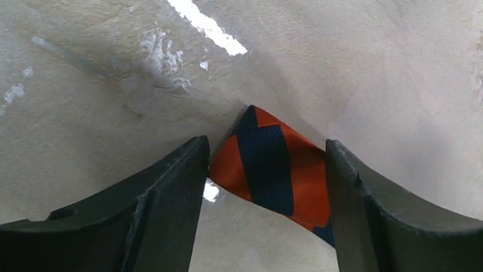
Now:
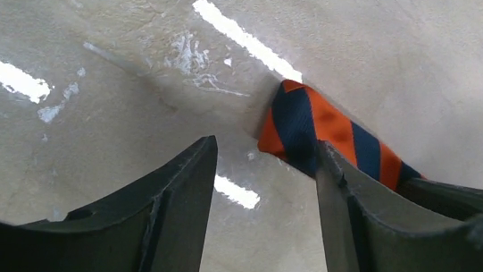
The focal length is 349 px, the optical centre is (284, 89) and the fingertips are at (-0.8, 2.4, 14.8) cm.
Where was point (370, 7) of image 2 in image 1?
[358, 12]
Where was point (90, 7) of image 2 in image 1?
out of view
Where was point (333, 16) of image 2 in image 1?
[320, 20]
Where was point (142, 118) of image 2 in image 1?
[102, 126]
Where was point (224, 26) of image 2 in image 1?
[202, 25]
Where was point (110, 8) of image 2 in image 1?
out of view
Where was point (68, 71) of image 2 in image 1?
[11, 69]
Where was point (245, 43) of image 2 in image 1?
[224, 44]
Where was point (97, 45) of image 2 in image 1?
[49, 40]
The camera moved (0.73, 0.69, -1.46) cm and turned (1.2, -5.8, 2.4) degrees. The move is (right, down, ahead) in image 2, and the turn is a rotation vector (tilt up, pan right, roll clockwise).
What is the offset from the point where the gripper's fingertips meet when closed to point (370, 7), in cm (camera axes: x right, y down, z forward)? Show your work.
In image 1: (358, 12)
Lens distortion: small
Without the rotation = (358, 12) rotated by (-1.2, 5.8, -2.4) degrees = (392, 14)
Shift in x = 392 - 370 = 22 px
Pixels from centre = 392 - 284 = 108 px
Depth = (focal length * move right - pixels from centre * move ahead) / shift = (349 * 0.73 - 108 * (-1.46)) / 22 = (254.77 - (-157.68)) / 22 = 412.45 / 22 = 18.7 cm
Right of the camera = (x - centre x) * depth / focal length = (370 - 284) * 18.7 / 349 = 4.6 cm
Down from the camera = (y - centre y) * depth / focal length = (7 - 89) * 18.7 / 349 = -4.4 cm
Offset = (right, down, depth) - fingertips = (4.6, -4.4, 18.7) - (-0.8, 2.4, 14.8) = (5.4, -6.8, 3.9) cm
Between the fingers? no
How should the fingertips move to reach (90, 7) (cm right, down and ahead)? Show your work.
In image 1: out of view, so can't triangulate
Depth by eye: about 13.5 cm
Right of the camera = (x - centre x) * depth / focal length = (90 - 284) * 13.5 / 349 = -7.5 cm
Down from the camera = (y - centre y) * depth / focal length = (7 - 89) * 13.5 / 349 = -3.2 cm
Offset = (right, down, depth) - fingertips = (-7.5, -3.2, 13.5) - (-0.8, 2.4, 14.8) = (-6.7, -5.6, -1.3) cm
Between the fingers? no
